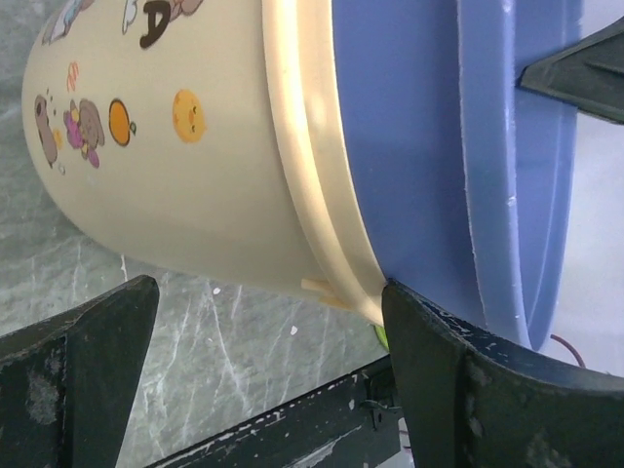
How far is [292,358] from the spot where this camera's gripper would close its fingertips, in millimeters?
333

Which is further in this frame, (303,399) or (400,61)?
(303,399)

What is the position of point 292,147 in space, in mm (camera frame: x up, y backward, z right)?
(23, -113, -5)

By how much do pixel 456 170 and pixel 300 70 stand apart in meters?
0.047

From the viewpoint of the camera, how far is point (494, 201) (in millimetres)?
101

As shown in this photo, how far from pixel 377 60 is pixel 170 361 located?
338 millimetres

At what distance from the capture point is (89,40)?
18.0 centimetres

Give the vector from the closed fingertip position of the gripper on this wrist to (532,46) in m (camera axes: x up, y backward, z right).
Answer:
(0.135, -0.121, 0.153)

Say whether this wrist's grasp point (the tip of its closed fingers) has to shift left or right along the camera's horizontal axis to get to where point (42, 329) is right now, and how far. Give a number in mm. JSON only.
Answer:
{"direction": "left", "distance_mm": 45}

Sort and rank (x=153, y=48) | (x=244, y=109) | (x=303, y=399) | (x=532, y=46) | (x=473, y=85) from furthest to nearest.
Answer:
1. (x=303, y=399)
2. (x=532, y=46)
3. (x=153, y=48)
4. (x=244, y=109)
5. (x=473, y=85)

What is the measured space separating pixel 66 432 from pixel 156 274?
0.293 meters

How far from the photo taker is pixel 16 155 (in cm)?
29.9

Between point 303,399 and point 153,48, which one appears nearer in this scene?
point 153,48

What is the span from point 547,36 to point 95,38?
10.19 inches

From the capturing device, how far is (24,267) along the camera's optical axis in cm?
29.8

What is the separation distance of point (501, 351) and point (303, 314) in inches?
15.72

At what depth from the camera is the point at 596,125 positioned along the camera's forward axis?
65.6 centimetres

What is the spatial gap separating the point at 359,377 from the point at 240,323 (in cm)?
19.1

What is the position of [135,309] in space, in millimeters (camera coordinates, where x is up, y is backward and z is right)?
(-23, -123, -53)

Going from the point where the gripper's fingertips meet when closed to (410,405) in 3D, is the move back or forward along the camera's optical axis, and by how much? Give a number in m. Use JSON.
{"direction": "back", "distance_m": 0.033}

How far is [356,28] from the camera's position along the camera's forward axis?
10.2 cm

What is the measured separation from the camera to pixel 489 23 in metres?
0.088

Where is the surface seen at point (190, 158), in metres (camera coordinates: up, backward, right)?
(0.026, -0.145, -0.043)

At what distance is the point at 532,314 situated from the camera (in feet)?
0.694

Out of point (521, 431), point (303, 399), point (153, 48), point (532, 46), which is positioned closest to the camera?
point (521, 431)

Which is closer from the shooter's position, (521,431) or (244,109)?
(521,431)

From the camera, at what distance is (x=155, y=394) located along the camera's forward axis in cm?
35.6
